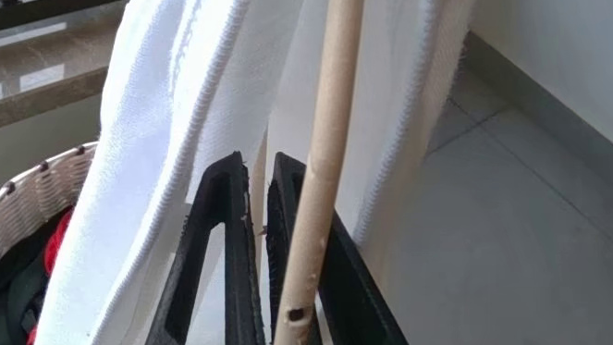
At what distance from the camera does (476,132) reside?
4.533ft

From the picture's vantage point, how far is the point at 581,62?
138.4 centimetres

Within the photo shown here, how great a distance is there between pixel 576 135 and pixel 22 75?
1.189 metres

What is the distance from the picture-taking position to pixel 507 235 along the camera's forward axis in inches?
47.65

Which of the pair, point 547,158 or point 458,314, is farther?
point 547,158

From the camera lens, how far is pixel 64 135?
779mm

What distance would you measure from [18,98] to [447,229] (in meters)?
0.798

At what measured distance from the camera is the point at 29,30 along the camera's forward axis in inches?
28.79

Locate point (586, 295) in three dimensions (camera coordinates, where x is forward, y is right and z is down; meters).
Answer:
(1.175, 0.499, 0.225)

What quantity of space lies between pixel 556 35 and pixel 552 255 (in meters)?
0.491

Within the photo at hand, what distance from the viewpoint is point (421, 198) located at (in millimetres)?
1198

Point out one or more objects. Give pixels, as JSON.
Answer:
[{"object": "hanger", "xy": [324, 136]}]

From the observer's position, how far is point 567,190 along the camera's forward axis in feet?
4.439

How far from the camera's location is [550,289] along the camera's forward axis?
115.6cm

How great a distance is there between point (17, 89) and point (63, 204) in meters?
0.173

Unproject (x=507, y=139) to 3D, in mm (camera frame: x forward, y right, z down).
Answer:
(1401, 426, -70)

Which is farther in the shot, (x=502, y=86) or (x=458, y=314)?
(x=502, y=86)
